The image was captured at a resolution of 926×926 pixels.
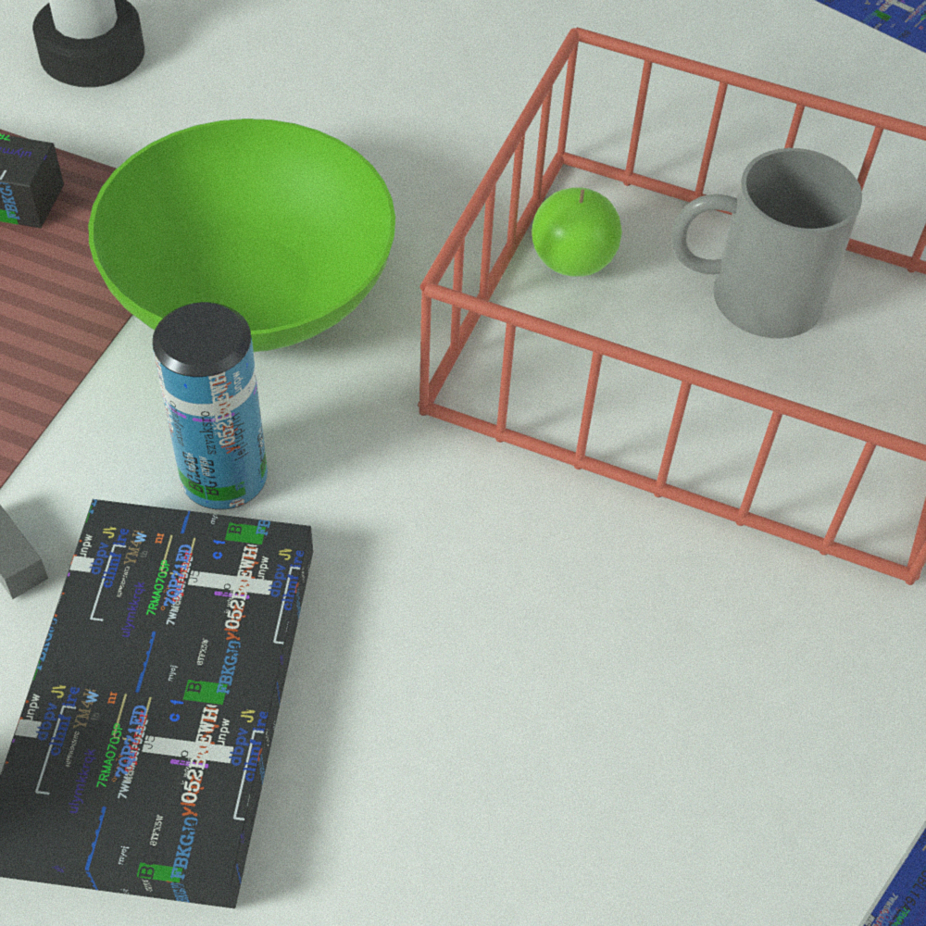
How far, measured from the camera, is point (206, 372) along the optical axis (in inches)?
30.35

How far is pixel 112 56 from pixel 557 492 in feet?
1.600

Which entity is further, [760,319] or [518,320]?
[760,319]

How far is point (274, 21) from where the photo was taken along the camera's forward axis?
1.153m

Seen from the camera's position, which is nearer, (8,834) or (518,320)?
(8,834)

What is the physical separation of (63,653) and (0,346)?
25.4 centimetres

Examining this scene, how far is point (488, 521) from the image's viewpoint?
879mm

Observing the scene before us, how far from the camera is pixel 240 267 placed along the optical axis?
987 millimetres

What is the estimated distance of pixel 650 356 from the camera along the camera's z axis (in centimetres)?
80.5

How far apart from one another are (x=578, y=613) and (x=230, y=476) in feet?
0.714

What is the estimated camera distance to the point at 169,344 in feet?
2.550

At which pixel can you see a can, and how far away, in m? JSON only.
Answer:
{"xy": [212, 403], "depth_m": 0.790}

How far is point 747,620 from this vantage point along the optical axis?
84.6 cm

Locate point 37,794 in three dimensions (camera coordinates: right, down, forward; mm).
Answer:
(-215, 168, 735)

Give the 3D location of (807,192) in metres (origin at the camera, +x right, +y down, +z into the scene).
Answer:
(0.228, -0.179, 0.962)

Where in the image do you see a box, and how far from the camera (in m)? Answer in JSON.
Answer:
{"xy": [155, 705], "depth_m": 0.767}

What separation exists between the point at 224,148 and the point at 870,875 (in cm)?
62.2

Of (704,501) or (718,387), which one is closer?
(718,387)

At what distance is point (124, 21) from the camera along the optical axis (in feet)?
3.579
